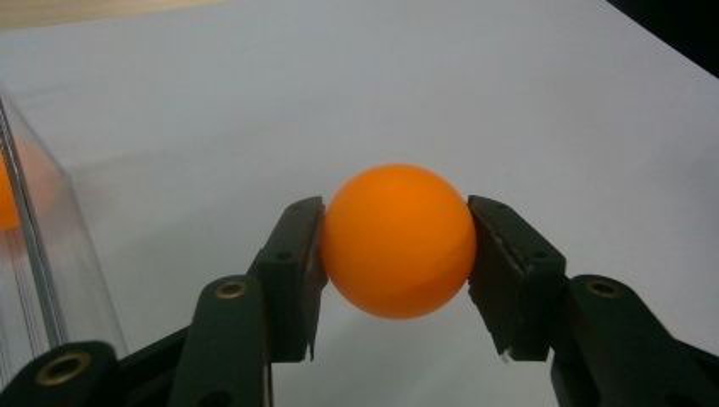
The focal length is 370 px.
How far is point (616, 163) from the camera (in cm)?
29.1
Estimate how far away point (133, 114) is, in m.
0.217
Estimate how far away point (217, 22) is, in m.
0.276
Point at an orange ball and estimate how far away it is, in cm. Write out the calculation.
Location: (397, 239)
Edge pixels: (321, 241), (475, 241)
Span in pixels = 475 - 321 = 154 px
Actual span ~ 3.6 cm
Distance from the camera = focal length * actual span / span in pixels = 370 * 3.6 / 154 = 8.6 cm
